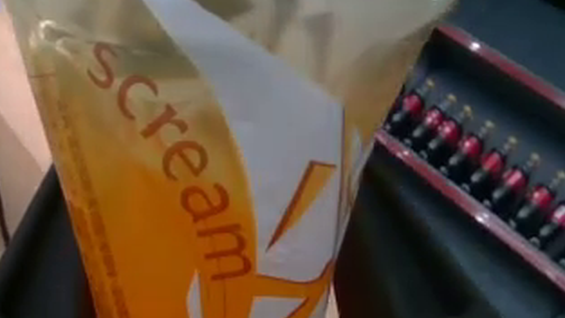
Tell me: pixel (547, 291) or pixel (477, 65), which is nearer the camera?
pixel (547, 291)
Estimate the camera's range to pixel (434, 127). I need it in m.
around 2.04 metres
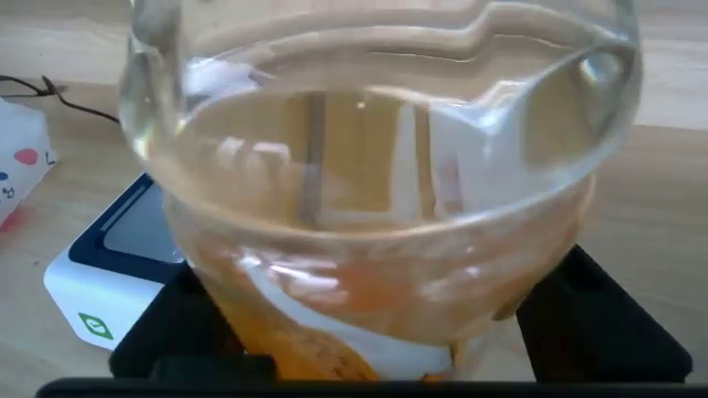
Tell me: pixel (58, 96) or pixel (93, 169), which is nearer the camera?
pixel (93, 169)
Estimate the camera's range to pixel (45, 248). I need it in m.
around 0.29 metres
